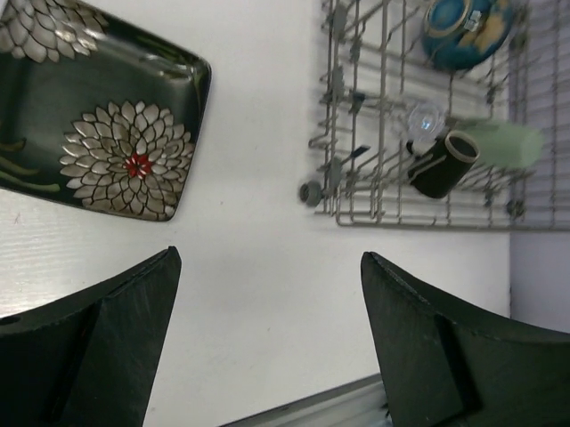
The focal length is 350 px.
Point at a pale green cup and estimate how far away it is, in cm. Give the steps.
Pixel: (511, 146)
Edges: (494, 165), (501, 121)
Size in the image = sqrt((501 - 494)**2 + (165 - 121)**2) = 45 px
True size ~ 6.6 cm
Depth = focal length * true size / size in the image = 350 * 6.6 / 45 = 51.3 cm
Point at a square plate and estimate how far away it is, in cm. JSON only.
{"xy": [103, 100], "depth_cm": 35.9}
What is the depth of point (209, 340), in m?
0.427
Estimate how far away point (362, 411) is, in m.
0.541
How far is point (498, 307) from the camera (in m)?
0.696
